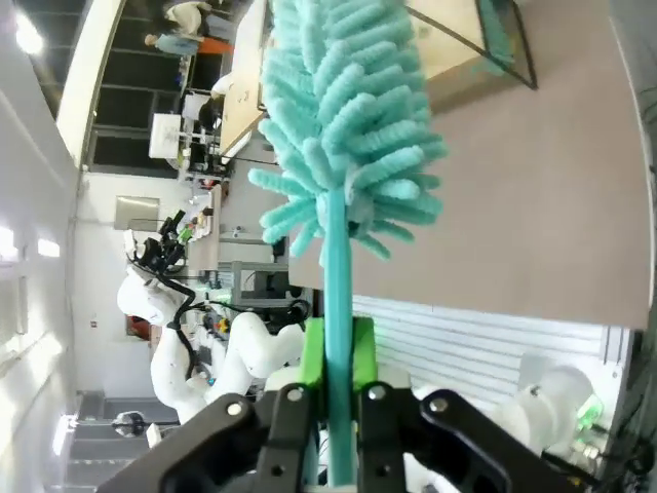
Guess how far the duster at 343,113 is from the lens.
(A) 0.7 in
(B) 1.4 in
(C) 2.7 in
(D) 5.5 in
D
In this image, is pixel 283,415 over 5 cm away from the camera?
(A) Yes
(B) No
A
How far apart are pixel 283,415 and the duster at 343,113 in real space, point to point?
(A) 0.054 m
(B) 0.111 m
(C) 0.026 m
B
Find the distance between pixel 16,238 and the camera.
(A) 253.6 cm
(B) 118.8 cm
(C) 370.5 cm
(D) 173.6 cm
A
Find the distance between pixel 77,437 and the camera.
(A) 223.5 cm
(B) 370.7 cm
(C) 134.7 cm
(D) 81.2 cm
B
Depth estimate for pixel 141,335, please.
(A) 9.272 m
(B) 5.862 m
B
